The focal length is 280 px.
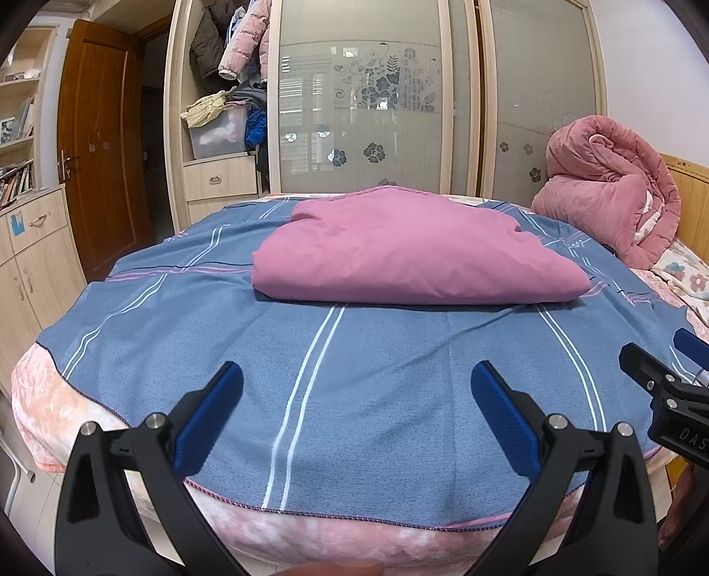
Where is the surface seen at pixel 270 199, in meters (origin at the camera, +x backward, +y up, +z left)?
(-1.031, 0.351, 0.332)

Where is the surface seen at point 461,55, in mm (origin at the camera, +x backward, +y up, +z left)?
(-870, 1064, -490)

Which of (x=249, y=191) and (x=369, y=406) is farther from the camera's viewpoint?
(x=249, y=191)

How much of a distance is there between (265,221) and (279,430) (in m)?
0.497

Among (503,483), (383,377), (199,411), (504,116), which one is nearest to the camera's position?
(199,411)

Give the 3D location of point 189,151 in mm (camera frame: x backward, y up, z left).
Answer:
(-1163, 724, 880)

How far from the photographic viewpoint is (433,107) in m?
0.996

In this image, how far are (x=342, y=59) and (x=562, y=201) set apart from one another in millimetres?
1066

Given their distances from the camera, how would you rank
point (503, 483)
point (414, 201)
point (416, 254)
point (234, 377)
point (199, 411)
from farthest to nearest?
point (414, 201) → point (416, 254) → point (503, 483) → point (234, 377) → point (199, 411)

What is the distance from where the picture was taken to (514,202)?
1185 mm

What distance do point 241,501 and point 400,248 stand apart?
321 millimetres

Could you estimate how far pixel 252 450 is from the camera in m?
0.178

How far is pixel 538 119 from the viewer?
960 millimetres

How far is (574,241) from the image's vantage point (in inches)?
25.09

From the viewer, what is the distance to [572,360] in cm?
24.9

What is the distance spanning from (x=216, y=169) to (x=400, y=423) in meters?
1.404

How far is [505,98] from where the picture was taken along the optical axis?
3.064 feet

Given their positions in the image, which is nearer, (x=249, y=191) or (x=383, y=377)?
(x=383, y=377)

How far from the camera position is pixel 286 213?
766 millimetres

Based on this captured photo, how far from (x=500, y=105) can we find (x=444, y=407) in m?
1.348

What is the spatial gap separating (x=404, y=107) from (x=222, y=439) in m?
1.263

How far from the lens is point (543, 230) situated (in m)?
0.779

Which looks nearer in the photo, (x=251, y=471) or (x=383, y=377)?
(x=251, y=471)
